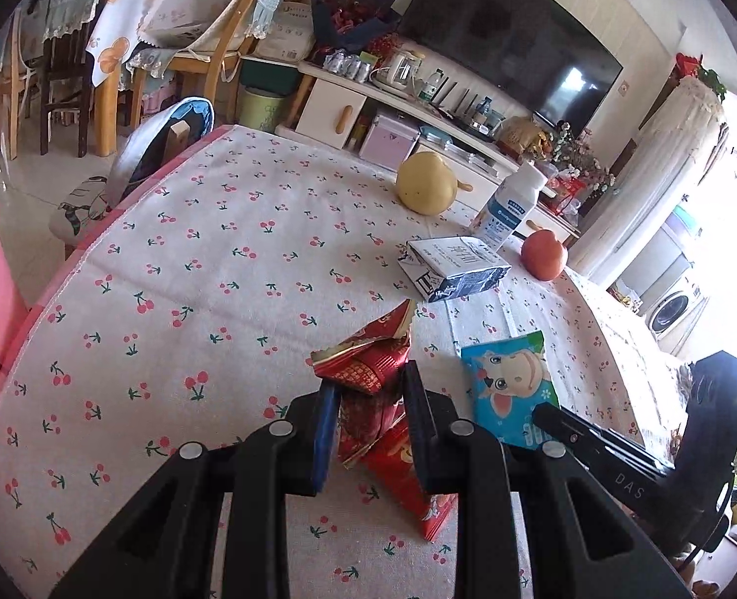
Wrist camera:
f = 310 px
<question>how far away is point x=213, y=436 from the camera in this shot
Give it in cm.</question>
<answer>13 cm</answer>
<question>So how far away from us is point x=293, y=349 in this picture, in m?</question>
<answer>0.18 m</answer>
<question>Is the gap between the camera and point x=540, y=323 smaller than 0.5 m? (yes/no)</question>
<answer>Yes</answer>
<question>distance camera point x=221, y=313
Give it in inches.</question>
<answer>7 in</answer>
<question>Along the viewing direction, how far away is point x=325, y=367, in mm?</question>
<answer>105 mm</answer>
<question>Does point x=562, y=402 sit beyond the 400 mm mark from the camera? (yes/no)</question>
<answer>No</answer>
